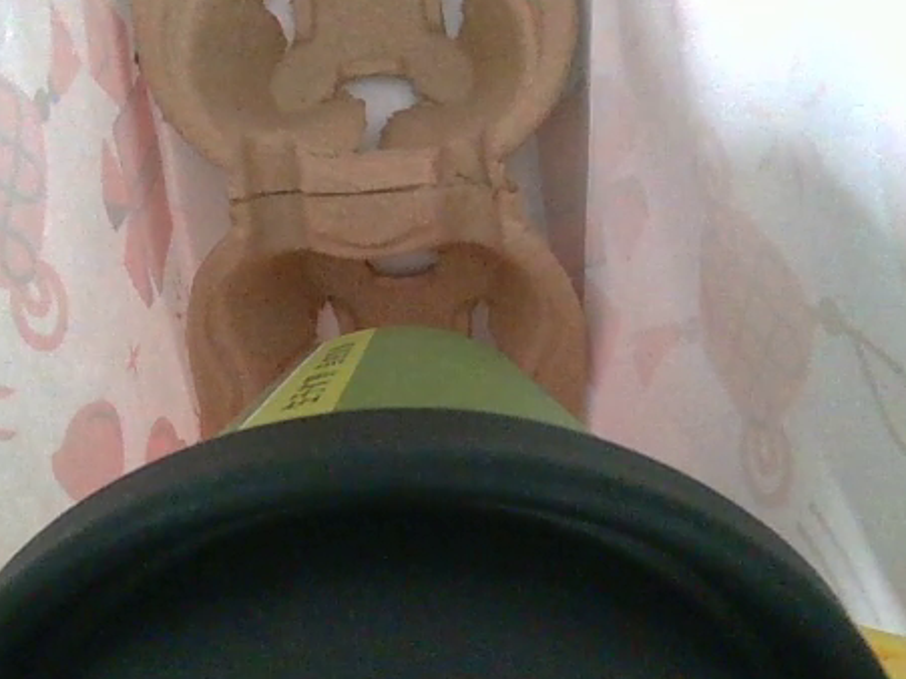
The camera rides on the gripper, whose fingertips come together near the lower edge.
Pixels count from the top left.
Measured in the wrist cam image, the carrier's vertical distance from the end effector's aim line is 3 centimetres up.
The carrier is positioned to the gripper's left.
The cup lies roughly 4 centimetres from the fingertips.
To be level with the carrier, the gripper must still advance 14 centimetres.
